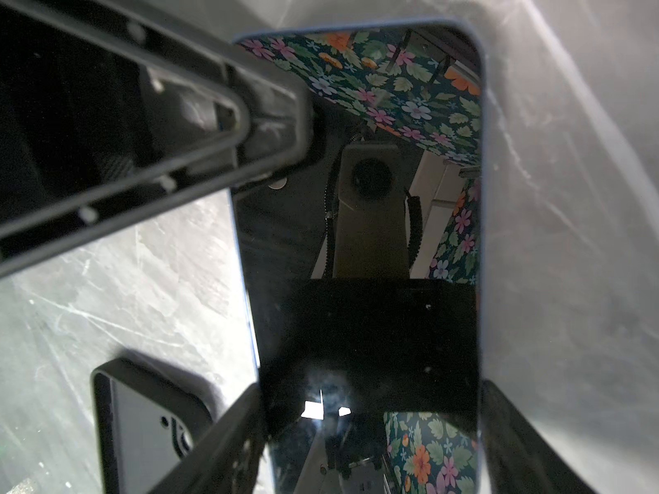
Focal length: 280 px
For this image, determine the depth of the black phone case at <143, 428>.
16.9 centimeters
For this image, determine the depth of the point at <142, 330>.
14.9 centimeters
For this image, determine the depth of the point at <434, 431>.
8.4 centimeters
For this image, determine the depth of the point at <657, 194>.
5.9 centimeters
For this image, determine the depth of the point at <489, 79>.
6.8 centimeters
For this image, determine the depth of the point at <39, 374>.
19.6 centimeters
